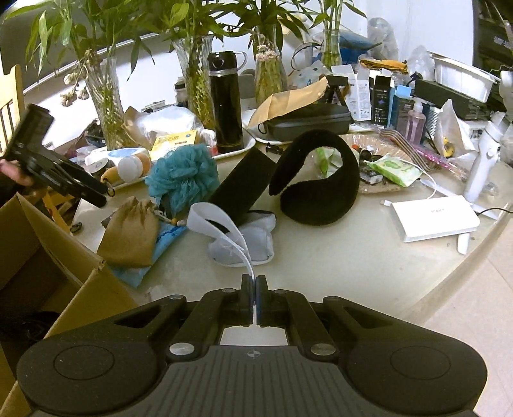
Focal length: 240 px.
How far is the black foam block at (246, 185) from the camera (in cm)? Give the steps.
Actual size ≈ 4.4 cm
Edges: (230, 173), (259, 196)
Size in pixels = sqrt((259 - 230)^2 + (196 - 173)^2) = 37 px
Distance = focal length * actual size / size in pixels = 240 * 4.4 / 37 = 28.5 cm
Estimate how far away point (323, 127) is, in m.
0.51
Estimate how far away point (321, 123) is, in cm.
50.8
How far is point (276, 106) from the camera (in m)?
0.51
